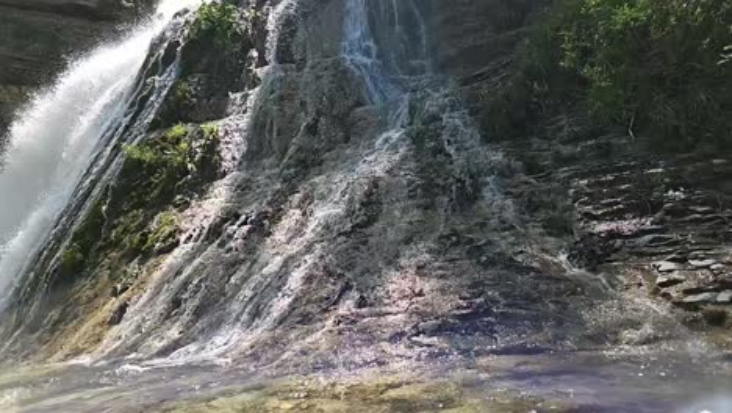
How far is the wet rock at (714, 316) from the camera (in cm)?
649.2
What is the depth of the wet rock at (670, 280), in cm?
723.8
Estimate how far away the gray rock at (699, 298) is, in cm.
682.8
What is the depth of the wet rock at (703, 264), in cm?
724.8
